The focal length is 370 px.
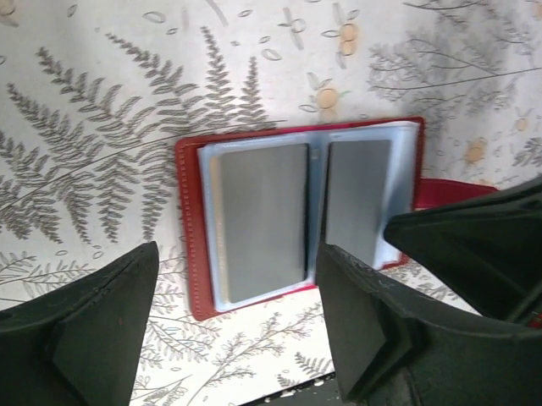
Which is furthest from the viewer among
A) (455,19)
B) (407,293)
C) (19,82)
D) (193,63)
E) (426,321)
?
(455,19)

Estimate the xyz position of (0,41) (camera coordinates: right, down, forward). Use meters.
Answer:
(-0.109, -0.065, 0.138)

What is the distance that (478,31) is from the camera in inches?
9.53

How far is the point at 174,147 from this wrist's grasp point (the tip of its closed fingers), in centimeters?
6.5

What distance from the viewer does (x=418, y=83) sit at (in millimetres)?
233

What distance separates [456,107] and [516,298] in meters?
0.127

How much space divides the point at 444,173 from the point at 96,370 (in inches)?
9.96

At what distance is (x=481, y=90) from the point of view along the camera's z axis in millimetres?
258

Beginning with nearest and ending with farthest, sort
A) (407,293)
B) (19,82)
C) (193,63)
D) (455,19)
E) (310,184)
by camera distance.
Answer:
(407,293), (19,82), (193,63), (310,184), (455,19)

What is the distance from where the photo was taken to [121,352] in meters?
0.100

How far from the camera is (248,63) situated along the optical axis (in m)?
0.184

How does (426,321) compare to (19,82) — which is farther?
(19,82)

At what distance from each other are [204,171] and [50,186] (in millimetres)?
71

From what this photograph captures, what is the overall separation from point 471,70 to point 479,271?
13.4 centimetres

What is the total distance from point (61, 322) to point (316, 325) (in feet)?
0.687

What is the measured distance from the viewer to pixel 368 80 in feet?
0.712

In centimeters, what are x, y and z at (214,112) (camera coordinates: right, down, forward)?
(-2.9, -4.6, 18.3)

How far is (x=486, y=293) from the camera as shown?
0.206m

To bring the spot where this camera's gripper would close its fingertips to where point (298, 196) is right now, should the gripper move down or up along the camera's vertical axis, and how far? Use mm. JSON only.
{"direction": "up", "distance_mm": 24}

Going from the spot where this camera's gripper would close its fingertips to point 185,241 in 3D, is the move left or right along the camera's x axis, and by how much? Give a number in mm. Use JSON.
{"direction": "left", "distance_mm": 32}

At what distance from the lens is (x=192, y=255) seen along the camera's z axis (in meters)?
0.192

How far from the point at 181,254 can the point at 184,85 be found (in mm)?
88

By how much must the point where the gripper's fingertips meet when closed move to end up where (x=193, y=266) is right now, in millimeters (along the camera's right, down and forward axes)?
(-29, 14, 46)

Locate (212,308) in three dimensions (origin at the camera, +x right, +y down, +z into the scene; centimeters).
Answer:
(-3.4, 6.1, 20.7)

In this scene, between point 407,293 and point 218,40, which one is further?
point 218,40

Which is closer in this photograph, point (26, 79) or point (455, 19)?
point (26, 79)

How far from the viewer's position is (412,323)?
7.2 cm
